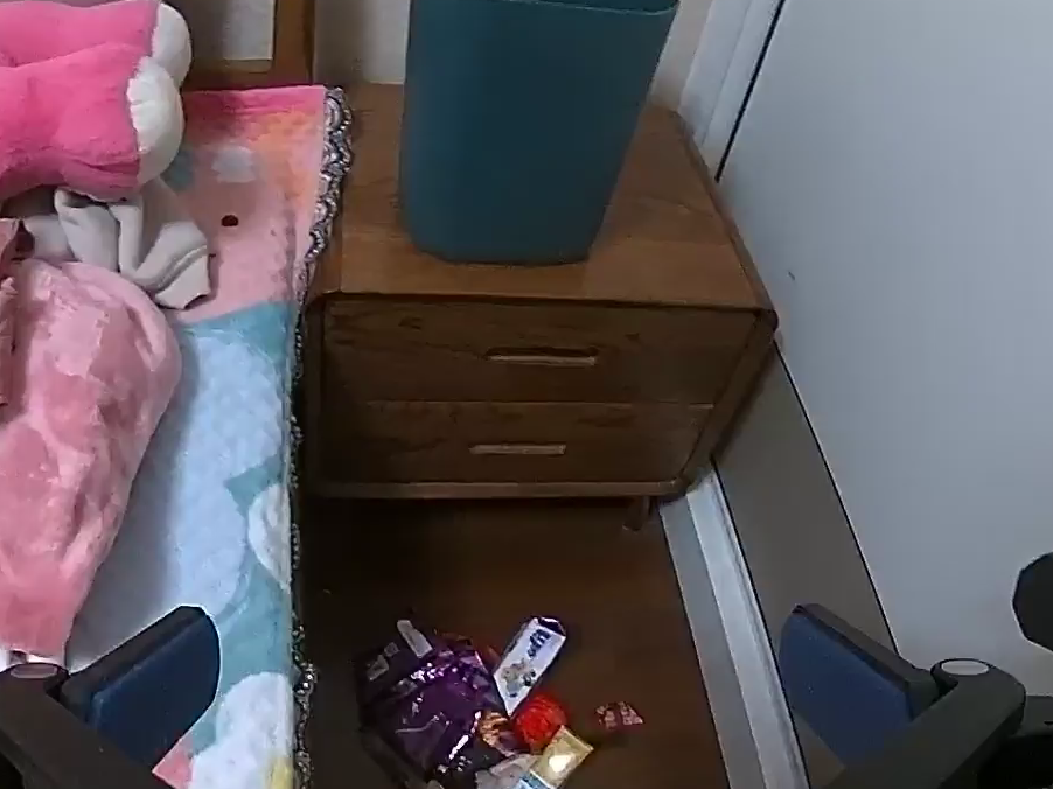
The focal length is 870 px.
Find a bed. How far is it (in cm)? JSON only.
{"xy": [231, 423], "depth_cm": 65.3}
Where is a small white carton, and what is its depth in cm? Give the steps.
Pixel: (529, 656)
Edge pixels: (502, 697), (555, 618)
Apparent span = √((555 - 502)² + (697 - 618)²) = 95 px
True span ≈ 11.4 cm
Depth = focal length · true span / apparent span = 870 · 11.4 / 95 = 104.4 cm
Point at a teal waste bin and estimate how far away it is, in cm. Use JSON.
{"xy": [529, 96], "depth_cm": 68.0}
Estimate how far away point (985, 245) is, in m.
0.654
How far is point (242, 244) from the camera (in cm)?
77.6
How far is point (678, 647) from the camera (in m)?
1.123
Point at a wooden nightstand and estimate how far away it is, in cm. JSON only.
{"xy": [546, 329], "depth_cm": 86.5}
